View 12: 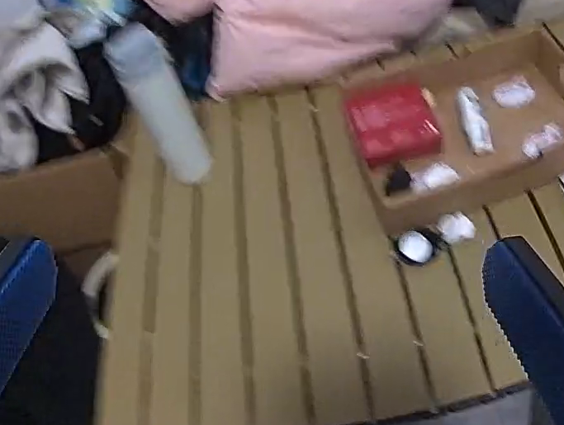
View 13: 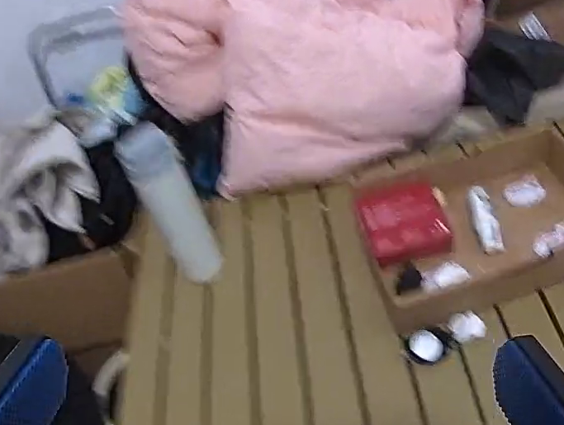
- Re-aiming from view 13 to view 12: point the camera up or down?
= down
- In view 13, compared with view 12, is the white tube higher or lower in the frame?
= lower
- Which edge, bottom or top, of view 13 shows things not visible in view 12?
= top
